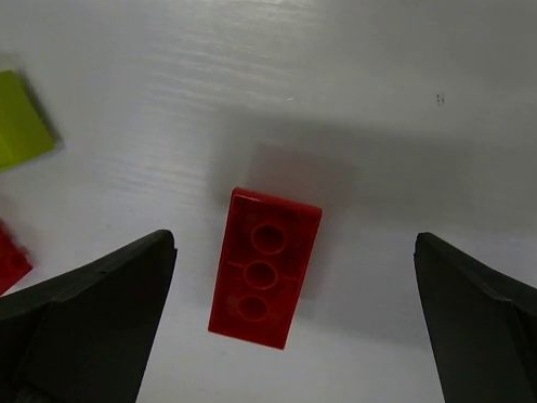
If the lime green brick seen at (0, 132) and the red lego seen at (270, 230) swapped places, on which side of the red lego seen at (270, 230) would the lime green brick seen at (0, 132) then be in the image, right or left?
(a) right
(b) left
a

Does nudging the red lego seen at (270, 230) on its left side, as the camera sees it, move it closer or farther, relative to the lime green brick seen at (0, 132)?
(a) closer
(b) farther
b

